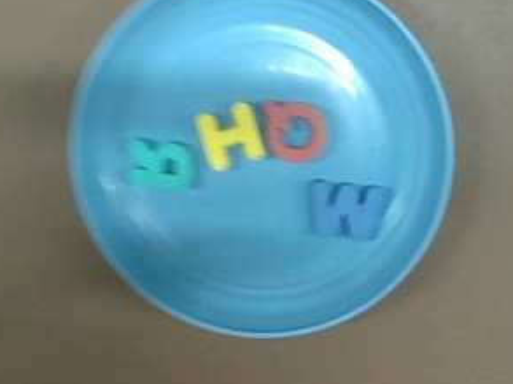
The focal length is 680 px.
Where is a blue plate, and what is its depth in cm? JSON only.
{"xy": [261, 144], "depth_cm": 36.5}
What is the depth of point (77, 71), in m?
0.371
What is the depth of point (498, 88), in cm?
36.1
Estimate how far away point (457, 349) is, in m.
0.389
